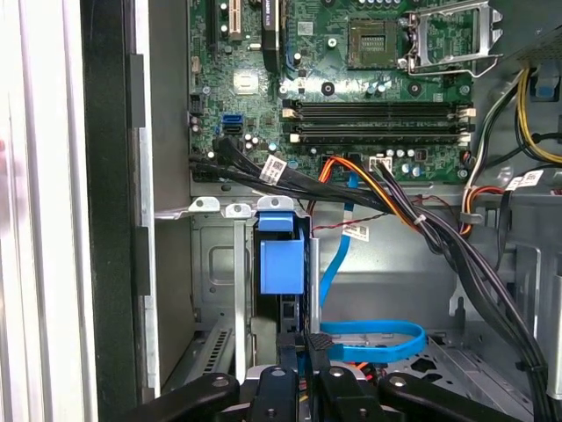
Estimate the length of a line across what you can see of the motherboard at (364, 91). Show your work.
Physical span ≈ 24.3 cm
Edges: (190, 91), (471, 91)
Span in the image = 471 - 190 = 281 px
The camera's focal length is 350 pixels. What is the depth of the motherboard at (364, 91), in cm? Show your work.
Depth = focal length * physical span / span in the image = 350 * 24.3 / 281 = 30.3 cm
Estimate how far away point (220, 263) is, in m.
0.325
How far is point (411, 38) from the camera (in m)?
0.296
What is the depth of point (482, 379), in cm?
25.9
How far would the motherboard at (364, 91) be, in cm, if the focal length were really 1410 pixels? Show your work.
Depth = focal length * physical span / span in the image = 1410 * 24.3 / 281 = 121.9 cm
